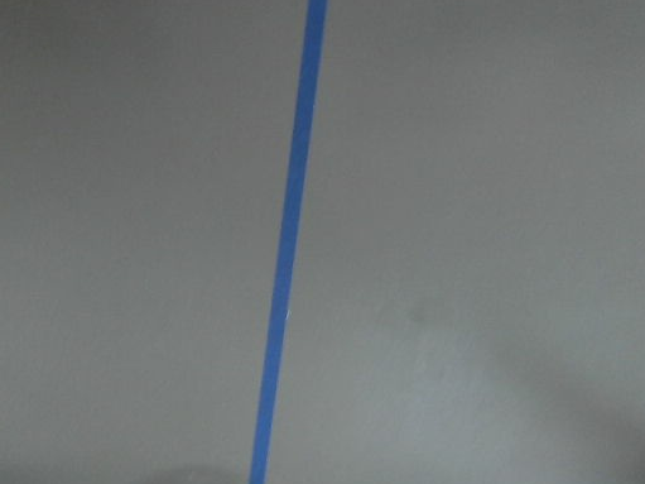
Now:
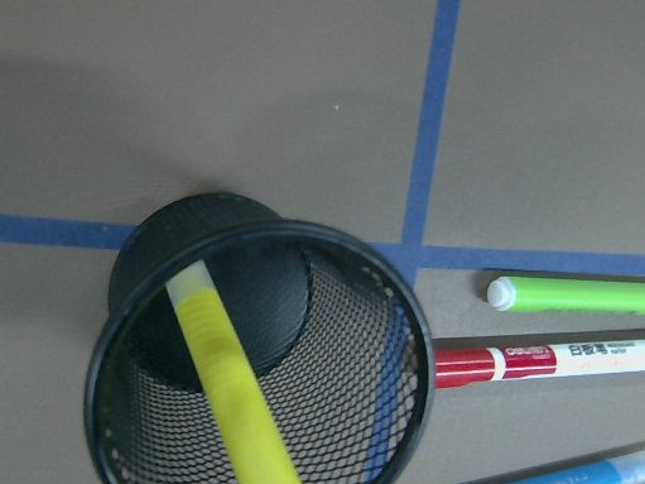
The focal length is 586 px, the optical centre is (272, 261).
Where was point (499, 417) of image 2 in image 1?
out of view
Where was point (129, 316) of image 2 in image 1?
out of view
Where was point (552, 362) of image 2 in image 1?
out of view
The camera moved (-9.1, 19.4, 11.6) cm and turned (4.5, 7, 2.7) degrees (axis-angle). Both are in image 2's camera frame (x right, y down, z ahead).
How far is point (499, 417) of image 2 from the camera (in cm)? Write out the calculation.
Same point in image 1: out of view, so can't triangulate
Estimated depth ~ 28.0 cm
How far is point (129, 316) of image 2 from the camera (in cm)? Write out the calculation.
Same point in image 1: out of view, so can't triangulate
Estimated depth ~ 14.2 cm
